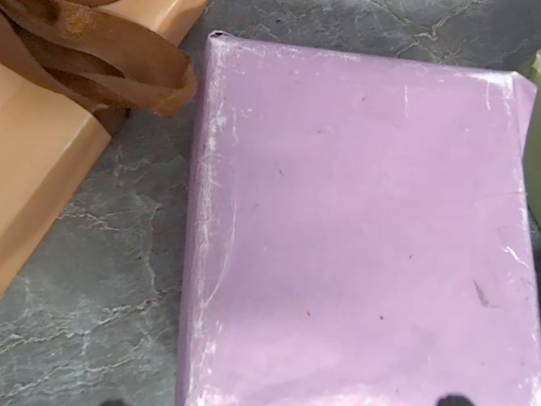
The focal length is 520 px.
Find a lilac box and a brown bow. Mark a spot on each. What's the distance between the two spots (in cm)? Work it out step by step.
Lilac box: at (361, 296), depth ≈ 18.0 cm
Brown bow: at (24, 3), depth ≈ 19.1 cm
Gap in the image plane ≈ 15.7 cm
Depth gap = 19.1 - 18.0 = 1.1 cm
Straight-line distance = √(gap in the image plane² + depth gap²) = √(15.7² + 1.1²) = 15.7 cm
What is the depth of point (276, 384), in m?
0.167
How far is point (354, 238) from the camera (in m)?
0.185
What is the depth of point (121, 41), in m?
0.195
